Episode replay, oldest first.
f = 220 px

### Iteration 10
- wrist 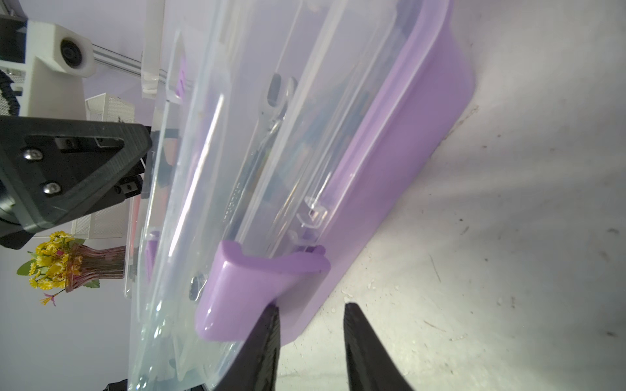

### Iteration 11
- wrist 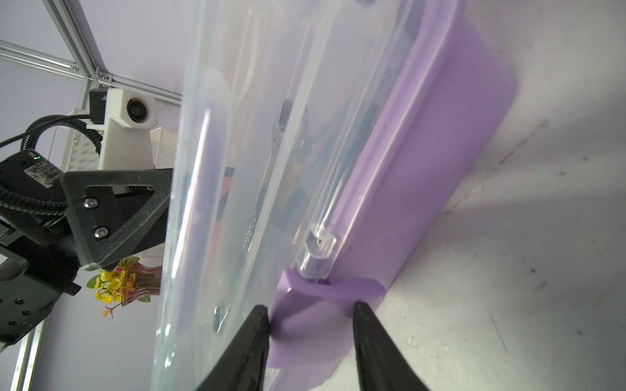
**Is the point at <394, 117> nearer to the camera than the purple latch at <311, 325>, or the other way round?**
I'd say the point at <394, 117>.

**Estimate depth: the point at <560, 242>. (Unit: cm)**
8.4 cm.

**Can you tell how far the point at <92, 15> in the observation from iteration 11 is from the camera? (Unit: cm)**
Around 49.9 cm.

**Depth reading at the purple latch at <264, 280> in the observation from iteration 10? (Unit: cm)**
8.5 cm, roughly.

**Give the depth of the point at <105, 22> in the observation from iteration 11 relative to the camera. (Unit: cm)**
About 51.5 cm.

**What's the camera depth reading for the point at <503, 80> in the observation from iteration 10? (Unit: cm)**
The depth is 11.0 cm.

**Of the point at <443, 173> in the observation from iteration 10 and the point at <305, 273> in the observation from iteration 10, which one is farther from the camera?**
That's the point at <443, 173> in the observation from iteration 10.

